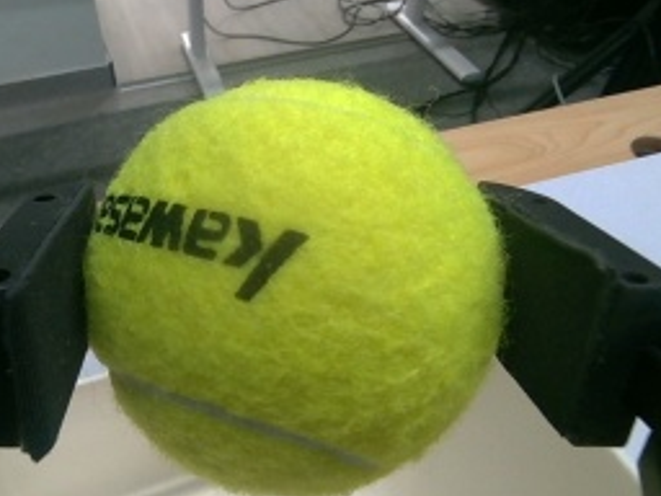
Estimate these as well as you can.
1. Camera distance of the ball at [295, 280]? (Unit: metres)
0.076 m
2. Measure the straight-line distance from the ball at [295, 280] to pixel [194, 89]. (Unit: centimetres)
172.0 cm
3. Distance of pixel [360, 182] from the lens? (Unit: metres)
0.080 m
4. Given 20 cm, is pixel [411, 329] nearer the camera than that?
yes
